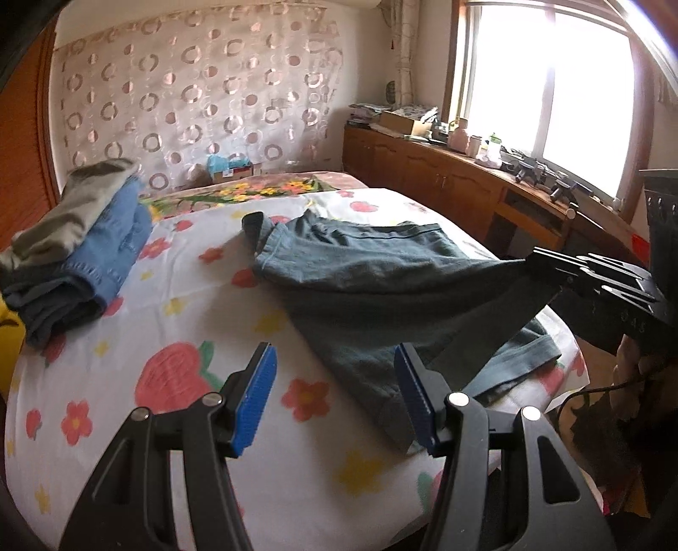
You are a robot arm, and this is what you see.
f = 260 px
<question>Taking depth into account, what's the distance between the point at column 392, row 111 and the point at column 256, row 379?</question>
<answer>214.6 cm</answer>
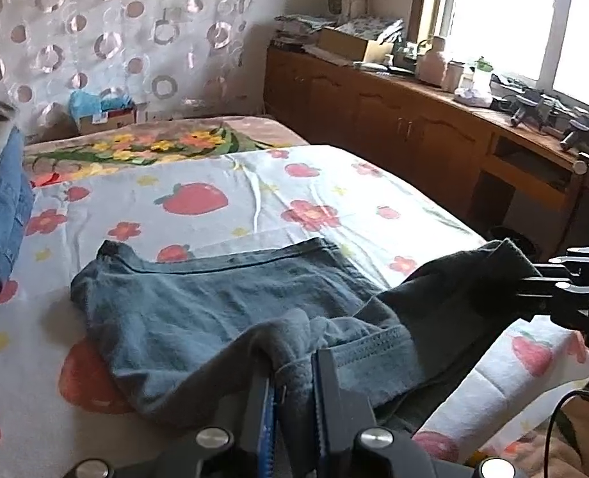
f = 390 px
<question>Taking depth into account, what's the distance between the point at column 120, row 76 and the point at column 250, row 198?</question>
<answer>180.1 cm</answer>
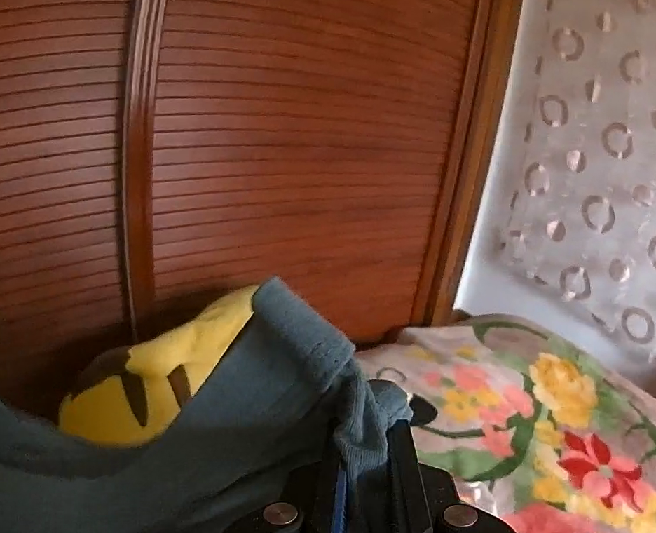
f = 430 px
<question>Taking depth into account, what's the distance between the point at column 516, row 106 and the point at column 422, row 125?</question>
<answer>114.9 cm</answer>
